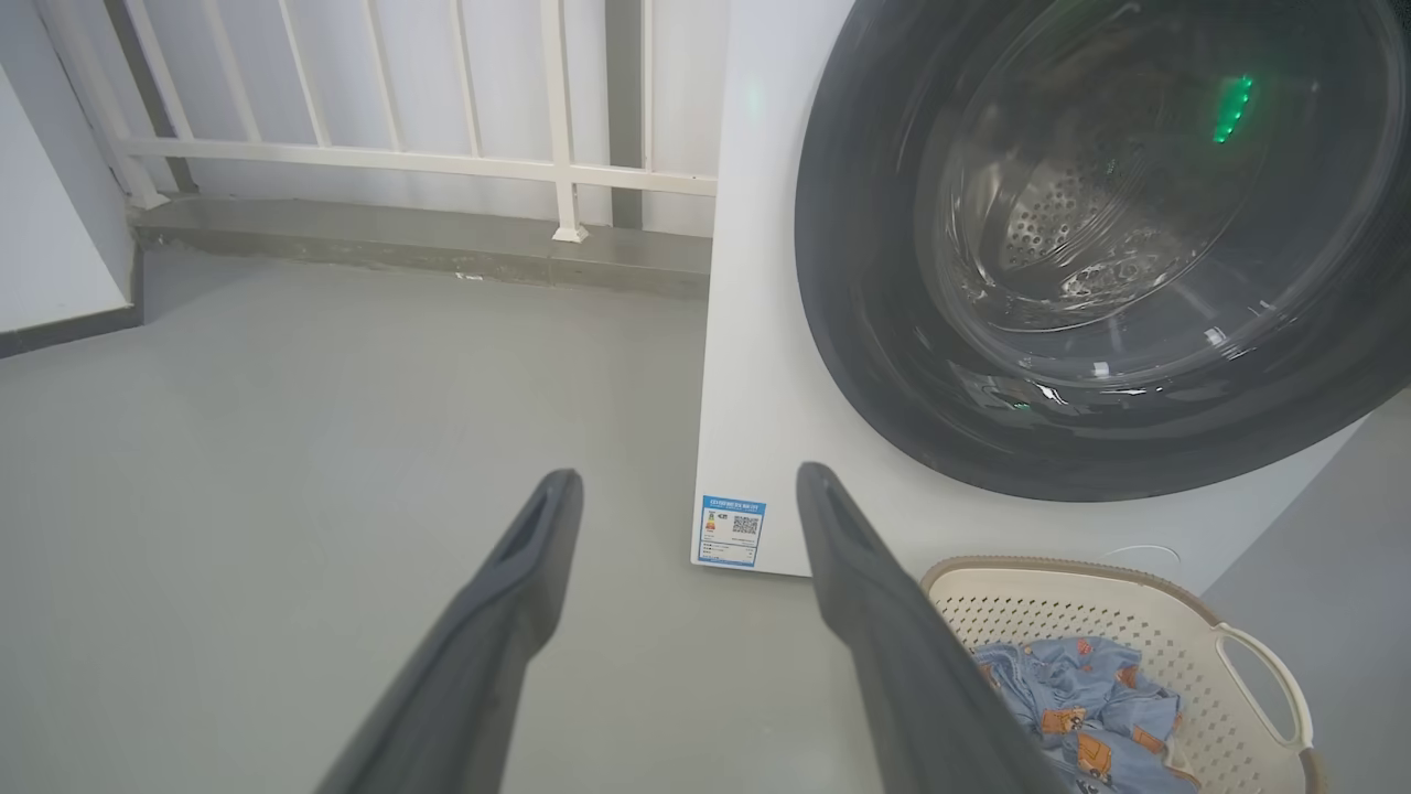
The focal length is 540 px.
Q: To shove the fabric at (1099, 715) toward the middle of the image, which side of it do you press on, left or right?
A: Right.
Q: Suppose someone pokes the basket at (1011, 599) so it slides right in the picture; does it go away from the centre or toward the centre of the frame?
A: Away from the centre.
